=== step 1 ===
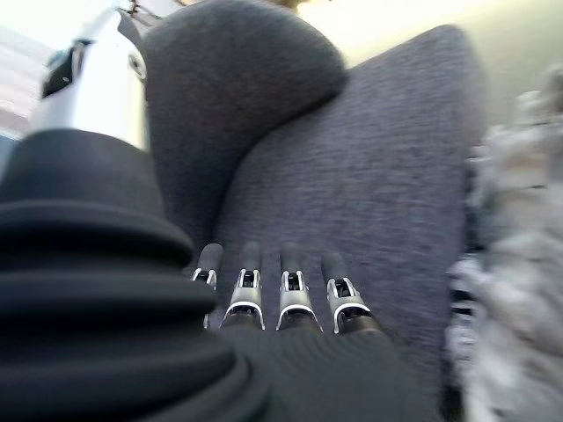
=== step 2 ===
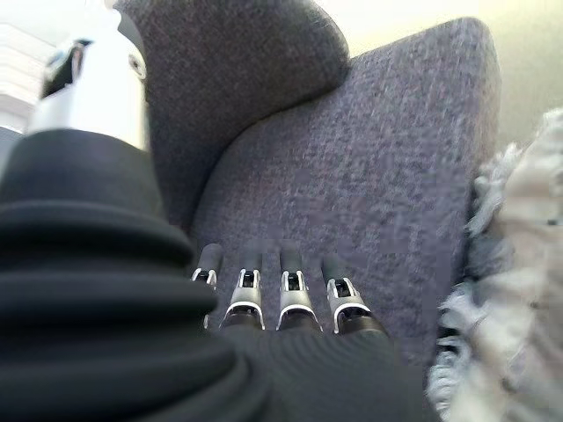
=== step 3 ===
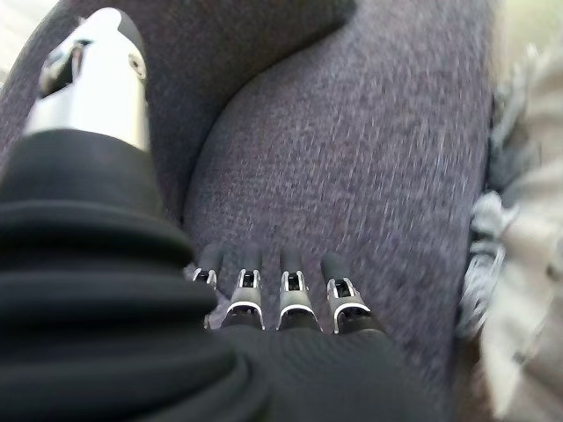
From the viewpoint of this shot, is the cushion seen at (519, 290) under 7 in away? nope
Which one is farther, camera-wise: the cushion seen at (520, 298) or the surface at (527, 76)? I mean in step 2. the surface at (527, 76)
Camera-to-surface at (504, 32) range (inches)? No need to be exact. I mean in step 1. 28 in
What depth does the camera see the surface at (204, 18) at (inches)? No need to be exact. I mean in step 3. 21 in
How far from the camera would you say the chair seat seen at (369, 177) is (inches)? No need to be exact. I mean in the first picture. 15 in
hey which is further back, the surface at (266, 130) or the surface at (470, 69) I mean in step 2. the surface at (266, 130)
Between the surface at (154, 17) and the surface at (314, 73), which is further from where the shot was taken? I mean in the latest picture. the surface at (154, 17)
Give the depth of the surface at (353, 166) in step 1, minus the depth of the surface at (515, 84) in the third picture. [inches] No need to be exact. 5 in
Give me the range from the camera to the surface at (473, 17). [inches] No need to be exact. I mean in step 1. 31 in
